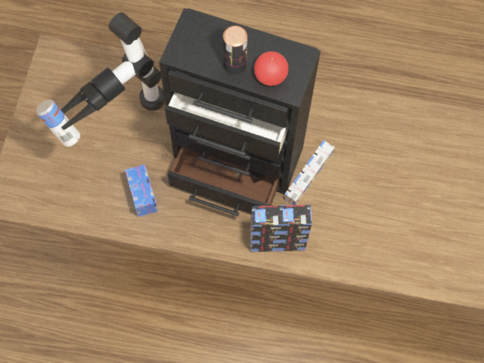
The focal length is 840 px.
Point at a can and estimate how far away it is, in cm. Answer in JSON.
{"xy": [57, 122], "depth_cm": 215.6}
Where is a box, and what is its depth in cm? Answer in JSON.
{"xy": [141, 190], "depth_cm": 235.7}
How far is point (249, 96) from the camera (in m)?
1.961
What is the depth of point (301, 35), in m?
3.619
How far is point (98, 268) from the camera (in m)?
3.212
